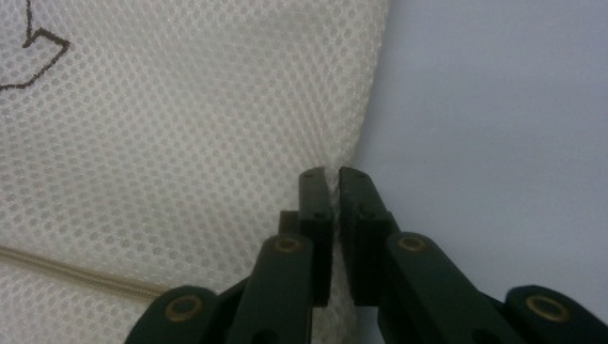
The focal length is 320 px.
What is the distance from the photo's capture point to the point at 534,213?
0.122 m

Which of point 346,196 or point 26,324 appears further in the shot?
point 26,324

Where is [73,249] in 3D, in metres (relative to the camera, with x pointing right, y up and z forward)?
(-0.084, -0.028, 0.114)

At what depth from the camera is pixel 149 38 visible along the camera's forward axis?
13.4 centimetres

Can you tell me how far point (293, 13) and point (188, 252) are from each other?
100mm

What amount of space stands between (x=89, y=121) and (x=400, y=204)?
133 millimetres

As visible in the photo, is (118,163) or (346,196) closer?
(346,196)

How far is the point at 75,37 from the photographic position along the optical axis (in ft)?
0.449

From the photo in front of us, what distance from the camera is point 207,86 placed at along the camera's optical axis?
12.9 centimetres

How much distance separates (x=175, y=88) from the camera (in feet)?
0.428

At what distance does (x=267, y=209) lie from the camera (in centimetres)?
11.3

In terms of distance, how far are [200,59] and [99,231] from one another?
0.078 metres

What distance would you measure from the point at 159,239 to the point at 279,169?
0.050 m

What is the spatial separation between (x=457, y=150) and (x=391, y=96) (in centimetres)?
3.3

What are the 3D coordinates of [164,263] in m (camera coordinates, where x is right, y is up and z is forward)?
(-0.049, -0.032, 0.111)

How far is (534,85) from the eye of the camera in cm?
12.5

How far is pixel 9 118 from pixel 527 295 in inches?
7.54

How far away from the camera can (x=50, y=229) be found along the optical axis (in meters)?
0.118

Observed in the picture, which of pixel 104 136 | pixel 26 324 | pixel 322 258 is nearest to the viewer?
pixel 322 258

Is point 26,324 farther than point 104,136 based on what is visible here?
No

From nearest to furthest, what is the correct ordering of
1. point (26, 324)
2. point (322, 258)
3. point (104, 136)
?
point (322, 258) < point (26, 324) < point (104, 136)

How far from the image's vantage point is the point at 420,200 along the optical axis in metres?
0.125

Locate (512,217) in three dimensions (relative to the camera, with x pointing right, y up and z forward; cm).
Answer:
(8.1, -1.8, 12.2)
